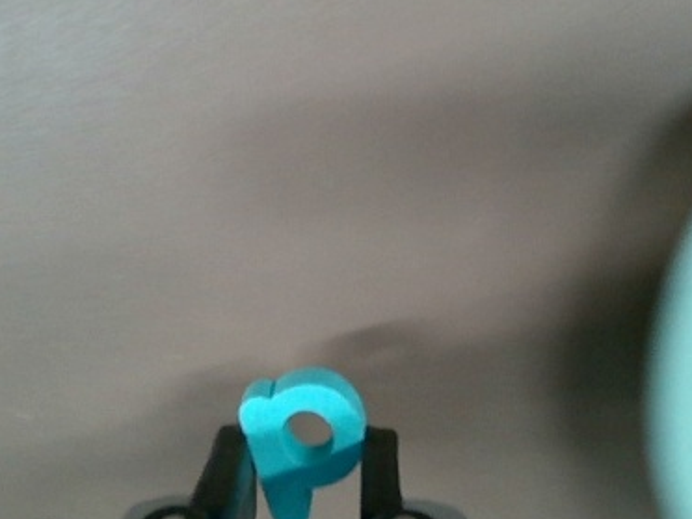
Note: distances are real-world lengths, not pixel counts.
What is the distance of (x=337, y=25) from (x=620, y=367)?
0.385ft

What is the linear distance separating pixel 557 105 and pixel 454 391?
81 millimetres

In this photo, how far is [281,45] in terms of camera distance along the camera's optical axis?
0.574 ft

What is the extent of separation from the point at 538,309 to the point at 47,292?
13.0cm

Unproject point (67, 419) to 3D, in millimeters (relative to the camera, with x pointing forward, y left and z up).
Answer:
(201, 76, -44)

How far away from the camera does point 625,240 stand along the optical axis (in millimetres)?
186

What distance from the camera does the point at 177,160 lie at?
0.599ft

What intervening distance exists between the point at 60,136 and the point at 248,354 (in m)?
0.074

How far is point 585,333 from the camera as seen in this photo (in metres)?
0.193

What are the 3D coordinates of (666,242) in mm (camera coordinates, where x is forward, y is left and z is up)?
(186, -84, 4)

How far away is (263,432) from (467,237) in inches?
2.86

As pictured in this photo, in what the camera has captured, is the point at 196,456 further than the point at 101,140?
Yes

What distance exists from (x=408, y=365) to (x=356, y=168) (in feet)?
0.181

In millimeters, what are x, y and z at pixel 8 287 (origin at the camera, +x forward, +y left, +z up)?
(192, 89, -7)

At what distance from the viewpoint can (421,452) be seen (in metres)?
0.203

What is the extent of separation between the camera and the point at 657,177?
0.596ft

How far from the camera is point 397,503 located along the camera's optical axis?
0.130 meters

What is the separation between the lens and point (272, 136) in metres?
0.181

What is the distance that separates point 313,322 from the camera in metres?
0.193
